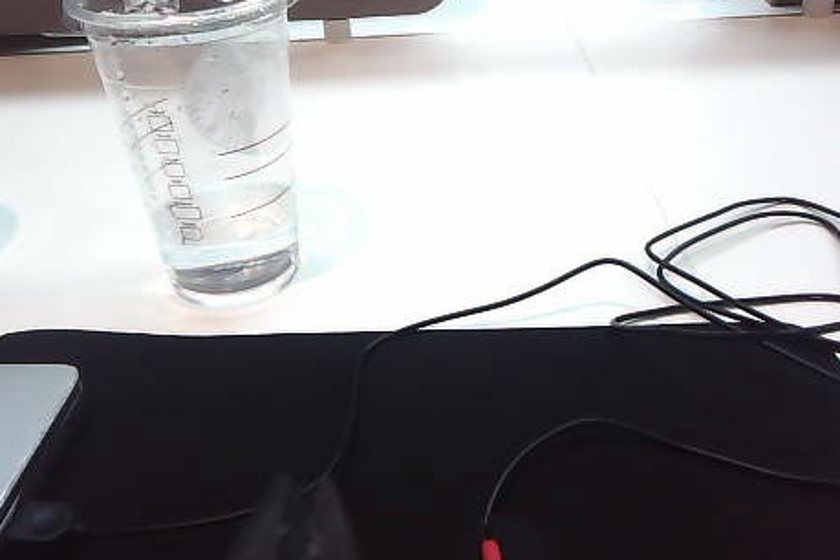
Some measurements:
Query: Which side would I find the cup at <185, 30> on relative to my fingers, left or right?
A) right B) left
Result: B
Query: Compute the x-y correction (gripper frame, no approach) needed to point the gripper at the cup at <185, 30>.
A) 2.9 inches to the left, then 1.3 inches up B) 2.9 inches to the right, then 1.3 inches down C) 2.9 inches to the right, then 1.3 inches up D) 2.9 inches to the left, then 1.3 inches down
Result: D
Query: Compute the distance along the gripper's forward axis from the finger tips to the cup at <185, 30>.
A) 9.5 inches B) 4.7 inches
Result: A
